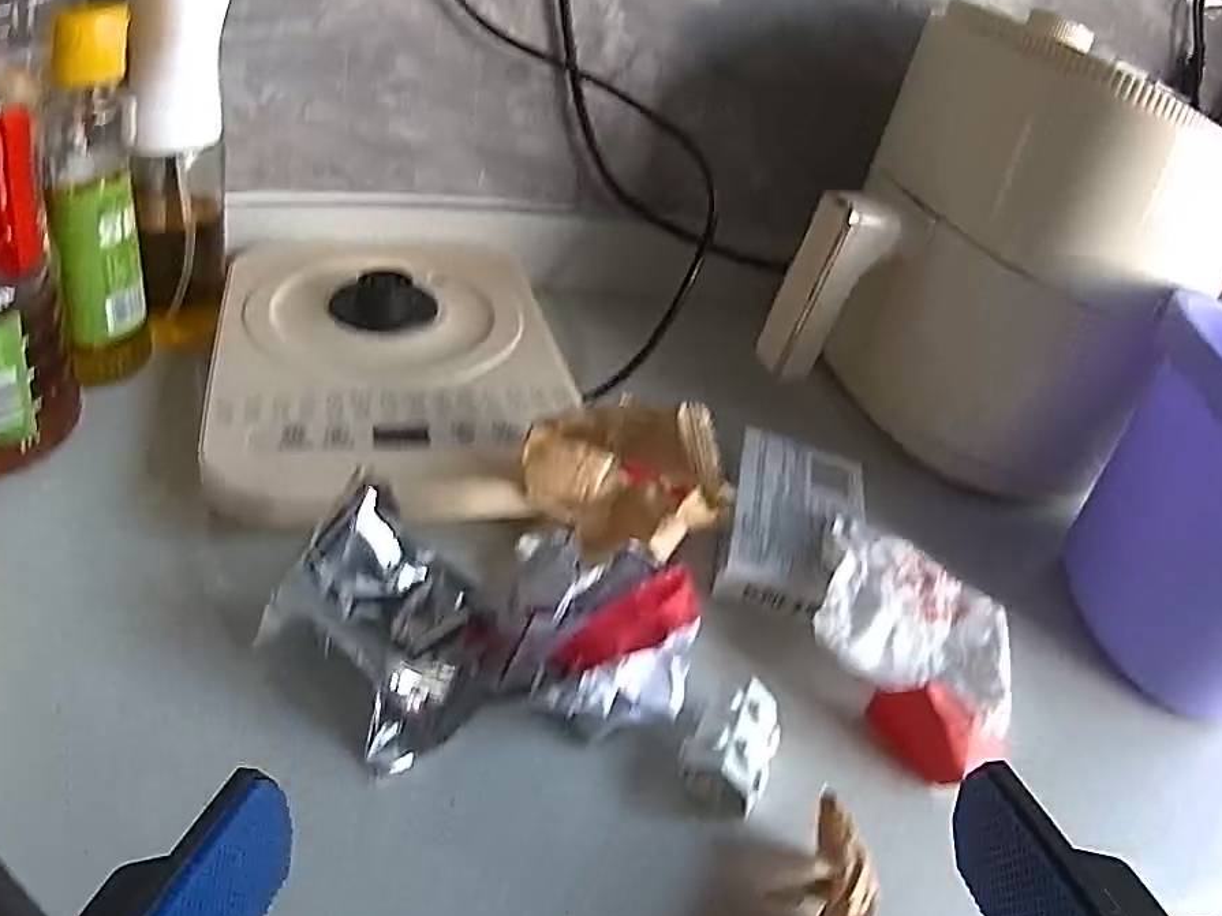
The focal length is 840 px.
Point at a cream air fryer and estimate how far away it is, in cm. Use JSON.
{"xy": [1046, 191], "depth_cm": 34.1}
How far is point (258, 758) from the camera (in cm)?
25.3
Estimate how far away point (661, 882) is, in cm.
25.4
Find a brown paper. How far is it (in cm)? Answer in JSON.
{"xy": [576, 463], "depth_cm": 32.3}
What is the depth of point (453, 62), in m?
0.41
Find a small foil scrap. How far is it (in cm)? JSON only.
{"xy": [410, 617], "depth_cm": 26.1}
